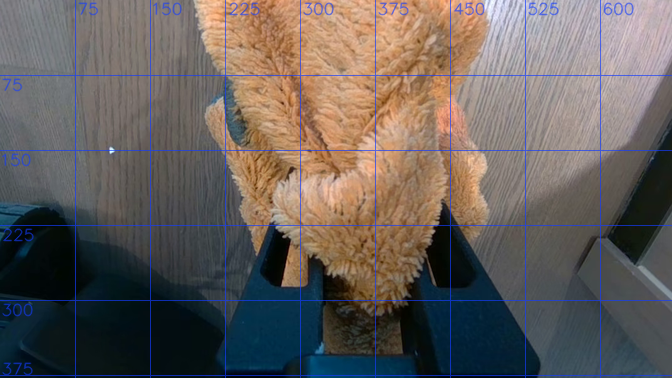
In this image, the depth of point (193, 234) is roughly 491 millimetres.
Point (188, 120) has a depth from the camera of 427 millimetres.
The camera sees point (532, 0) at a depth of 389 millimetres.
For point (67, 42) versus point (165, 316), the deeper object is point (165, 316).
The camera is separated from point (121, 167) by 450 millimetres.
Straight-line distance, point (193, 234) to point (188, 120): 147 millimetres.
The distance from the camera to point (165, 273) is 516 millimetres.
